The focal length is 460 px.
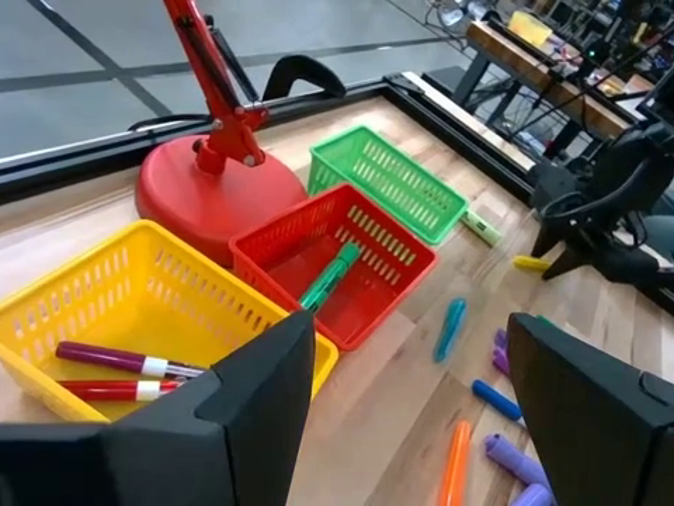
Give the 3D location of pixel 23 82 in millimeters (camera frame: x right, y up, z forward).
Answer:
(-1160, 634, 1792)

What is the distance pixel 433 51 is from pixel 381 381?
15.023 ft

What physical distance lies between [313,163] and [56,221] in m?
0.215

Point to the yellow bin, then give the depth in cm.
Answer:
[52,316], 26.3 cm

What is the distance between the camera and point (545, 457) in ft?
0.277

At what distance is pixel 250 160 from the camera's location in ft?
1.235

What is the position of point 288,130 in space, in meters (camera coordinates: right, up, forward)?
(-0.057, 0.149, 0.560)

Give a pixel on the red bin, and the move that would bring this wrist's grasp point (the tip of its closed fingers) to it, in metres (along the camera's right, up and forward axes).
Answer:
[389,274], offset (0.030, 0.000, 0.313)

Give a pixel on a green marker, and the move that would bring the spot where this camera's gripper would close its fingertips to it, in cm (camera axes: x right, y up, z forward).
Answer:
(326,276), offset (-2.8, 0.1, 27.6)

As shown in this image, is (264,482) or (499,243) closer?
(264,482)

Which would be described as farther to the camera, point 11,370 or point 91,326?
point 91,326

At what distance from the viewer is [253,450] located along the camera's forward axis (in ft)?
0.219

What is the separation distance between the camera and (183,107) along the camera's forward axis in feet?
6.799

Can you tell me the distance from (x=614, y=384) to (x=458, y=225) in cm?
51.5

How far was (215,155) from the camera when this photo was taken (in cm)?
39.2

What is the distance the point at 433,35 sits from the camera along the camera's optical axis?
15.268 feet

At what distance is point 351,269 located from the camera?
0.426m

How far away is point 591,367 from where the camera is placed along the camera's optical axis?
0.239ft

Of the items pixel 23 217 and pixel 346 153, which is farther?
pixel 346 153

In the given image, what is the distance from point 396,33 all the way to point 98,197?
14.427 feet
